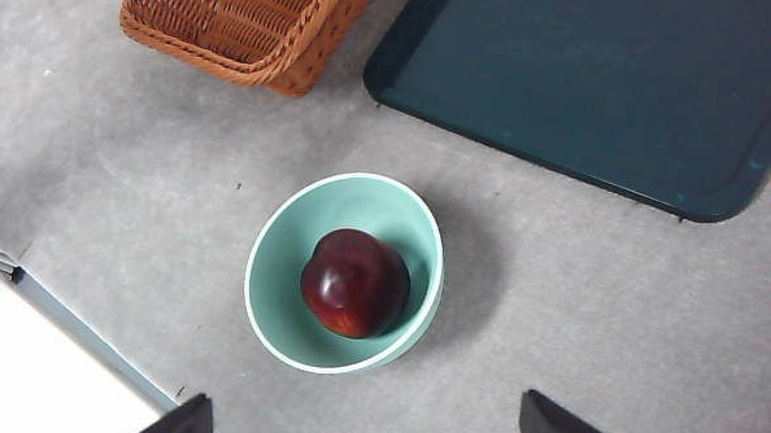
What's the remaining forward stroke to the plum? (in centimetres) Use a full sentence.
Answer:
Along where the gripper points, the separation between its tips and the plum is 19.2 cm.
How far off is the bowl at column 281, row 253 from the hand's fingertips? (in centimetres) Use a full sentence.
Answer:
From the fingertips, the distance to the bowl comes to 26.0 cm.
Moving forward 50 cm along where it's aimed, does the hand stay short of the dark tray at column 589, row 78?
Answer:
no
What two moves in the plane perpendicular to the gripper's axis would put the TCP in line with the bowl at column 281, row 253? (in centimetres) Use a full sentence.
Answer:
To line the gripper up with the bowl at column 281, row 253 in its own frame, it should move 5.5 cm to the left and 5.3 cm down.
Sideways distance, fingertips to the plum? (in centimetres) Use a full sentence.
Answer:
Measured sideways from the fingers, the position of the plum is 0.7 cm to the left.
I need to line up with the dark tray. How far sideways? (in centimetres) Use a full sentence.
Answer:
The side offset from the fingertips to the dark tray works out to 14.1 cm to the right.
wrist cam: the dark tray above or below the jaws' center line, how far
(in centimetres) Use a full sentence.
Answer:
Measured in the wrist cam image, the dark tray's vertical distance from the end effector's aim line is 5.1 cm up.
